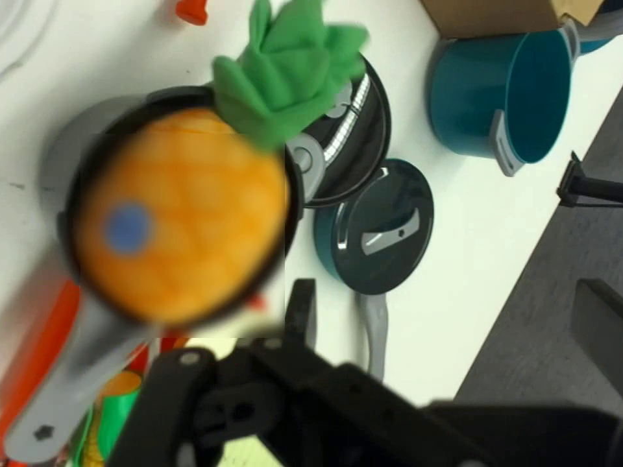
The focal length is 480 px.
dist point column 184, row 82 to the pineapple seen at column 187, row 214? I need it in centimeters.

12.9 cm

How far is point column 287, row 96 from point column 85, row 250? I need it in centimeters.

10.4 cm

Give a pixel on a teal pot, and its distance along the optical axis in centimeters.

column 501, row 96, 35.2 cm

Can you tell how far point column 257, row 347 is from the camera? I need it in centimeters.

11.5 cm

